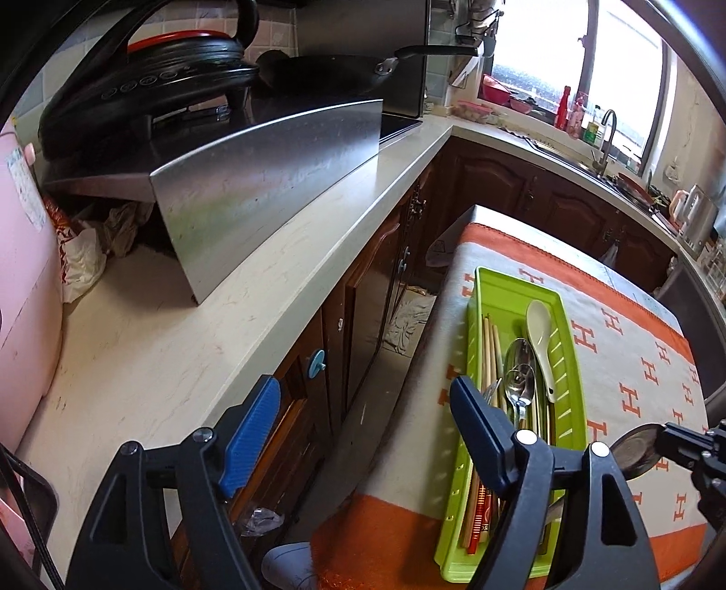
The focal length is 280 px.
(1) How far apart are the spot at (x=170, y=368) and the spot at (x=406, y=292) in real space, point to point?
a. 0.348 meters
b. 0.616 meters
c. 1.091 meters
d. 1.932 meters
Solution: c
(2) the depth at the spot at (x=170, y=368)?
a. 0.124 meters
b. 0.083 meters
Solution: a
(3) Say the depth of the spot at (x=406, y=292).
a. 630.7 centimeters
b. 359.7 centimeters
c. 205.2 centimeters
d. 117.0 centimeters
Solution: d
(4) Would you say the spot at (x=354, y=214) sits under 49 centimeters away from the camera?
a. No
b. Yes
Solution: b
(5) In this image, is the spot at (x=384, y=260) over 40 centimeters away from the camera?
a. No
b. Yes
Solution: b
